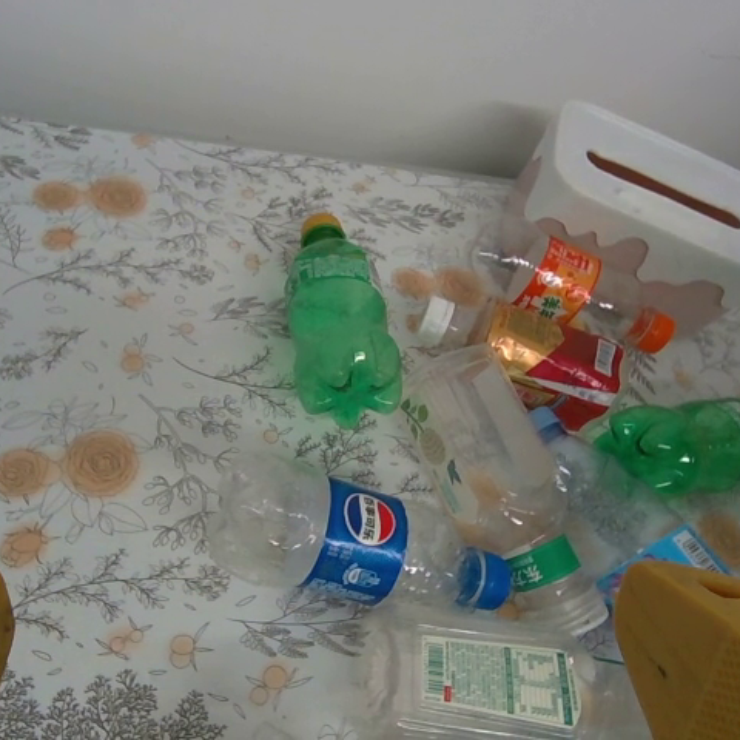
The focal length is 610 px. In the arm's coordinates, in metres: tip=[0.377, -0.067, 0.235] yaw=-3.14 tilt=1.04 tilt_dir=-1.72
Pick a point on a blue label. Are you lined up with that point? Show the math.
Blue label: pixel (363, 554)
Where the gripper would land if lowered straight down: (193, 710)
Error right in the picture: about 0.067 m
Error up in the picture: about 0.060 m
Picture right, in the arm's axes = (cos(yaw), sin(yaw)) = (cos(-3.14), sin(-3.14)) = (-1.000, -0.002)
Picture up, in the arm's axes = (-sin(yaw), cos(yaw)) = (0.002, -1.000)
Move = error right * picture right + error up * picture up = 0.067 * (-1.000, -0.002) + 0.060 * (0.002, -1.000) = (-0.067, -0.060) m
New position = tip + move = (0.377, -0.067) + (-0.067, -0.060) = (0.310, -0.127) m
Distance to move = sqrt((-0.067)^2 + (-0.060)^2) = 0.090 m
Lined up (within 0.02 m)? 0.090 >= 0.02, so no
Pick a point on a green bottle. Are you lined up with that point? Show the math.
Green bottle: pixel (346, 370)
Where the gripper would land if lowered straight down: (193, 710)
Error right in the picture: about 0.062 m
Error up in the picture: about 0.158 m
Picture right, in the arm's axes = (cos(yaw), sin(yaw)) = (cos(-3.14), sin(-3.14)) = (-1.000, -0.002)
Picture up, in the arm's axes = (-sin(yaw), cos(yaw)) = (0.002, -1.000)
Move = error right * picture right + error up * picture up = 0.062 * (-1.000, -0.002) + 0.158 * (0.002, -1.000) = (-0.062, -0.158) m
New position = tip + move = (0.377, -0.067) + (-0.062, -0.158) = (0.315, -0.225) m
Distance to move = sqrt((-0.062)^2 + (-0.158)^2) = 0.170 m
Lined up (within 0.02 m)? 0.170 >= 0.02, so no
